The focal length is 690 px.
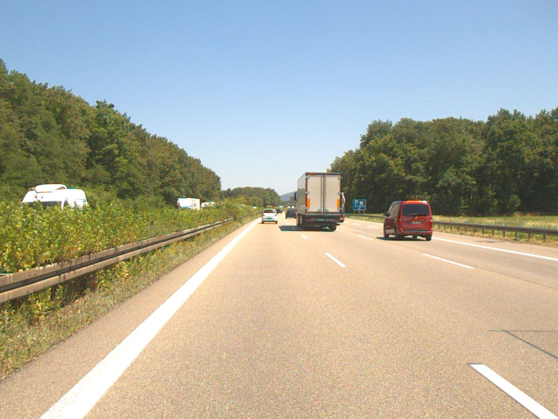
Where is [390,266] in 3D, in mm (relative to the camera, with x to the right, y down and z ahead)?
(3015, 1462, 18779)

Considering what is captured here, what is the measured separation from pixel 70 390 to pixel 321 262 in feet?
47.1

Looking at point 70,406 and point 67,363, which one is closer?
point 70,406

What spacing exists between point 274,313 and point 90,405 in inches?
198

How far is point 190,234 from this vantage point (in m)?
27.1

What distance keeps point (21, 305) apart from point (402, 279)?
8.40 m

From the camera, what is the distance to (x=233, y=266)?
18.3m

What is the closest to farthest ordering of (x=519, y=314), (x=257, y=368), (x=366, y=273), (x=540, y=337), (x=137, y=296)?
(x=257, y=368) < (x=540, y=337) < (x=519, y=314) < (x=137, y=296) < (x=366, y=273)

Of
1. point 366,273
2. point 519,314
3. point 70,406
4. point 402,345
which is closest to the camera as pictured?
point 70,406

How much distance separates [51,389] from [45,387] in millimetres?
136

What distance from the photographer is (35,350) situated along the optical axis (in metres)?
7.17

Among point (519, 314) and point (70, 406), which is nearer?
point (70, 406)

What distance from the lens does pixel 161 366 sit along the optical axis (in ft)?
22.1

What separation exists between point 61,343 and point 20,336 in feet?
3.81

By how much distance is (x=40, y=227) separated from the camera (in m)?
9.42

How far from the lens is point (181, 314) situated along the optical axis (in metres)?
9.96

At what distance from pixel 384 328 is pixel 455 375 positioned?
2478 mm

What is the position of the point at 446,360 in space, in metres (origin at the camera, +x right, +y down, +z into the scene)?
(1.73, 1.49, 7.15)

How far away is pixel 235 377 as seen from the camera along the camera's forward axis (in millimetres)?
6260

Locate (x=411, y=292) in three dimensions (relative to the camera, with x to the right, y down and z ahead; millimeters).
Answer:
(2425, 1462, 12726)

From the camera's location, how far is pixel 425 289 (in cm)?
1329

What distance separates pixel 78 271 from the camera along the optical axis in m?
10.9

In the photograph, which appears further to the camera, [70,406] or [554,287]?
[554,287]
